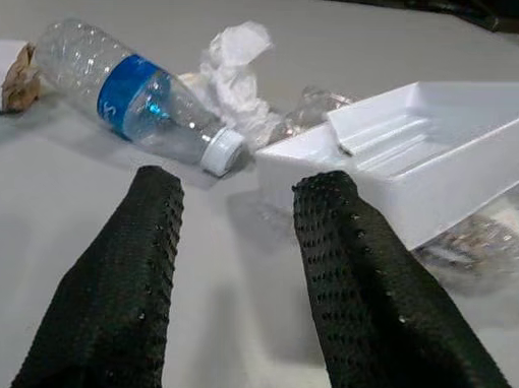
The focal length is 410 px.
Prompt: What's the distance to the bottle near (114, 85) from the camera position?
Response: Approx. 25.7 centimetres

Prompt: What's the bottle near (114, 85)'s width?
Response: Approx. 4.9 centimetres

